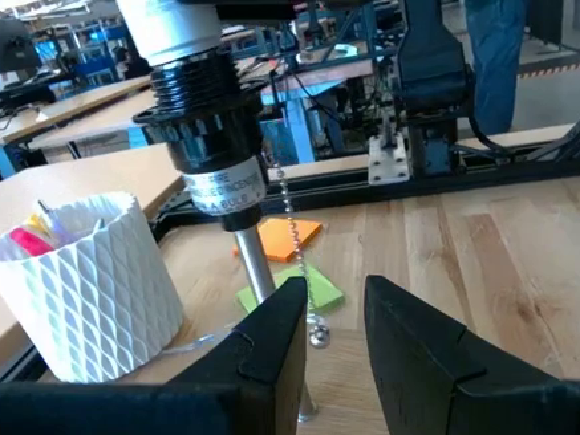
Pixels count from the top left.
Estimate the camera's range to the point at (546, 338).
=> 28.1 centimetres.
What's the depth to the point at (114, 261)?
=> 32.6 centimetres.
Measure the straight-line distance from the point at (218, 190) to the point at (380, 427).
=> 18.0 centimetres.
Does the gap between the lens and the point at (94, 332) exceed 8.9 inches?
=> Yes.
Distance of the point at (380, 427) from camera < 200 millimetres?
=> No.
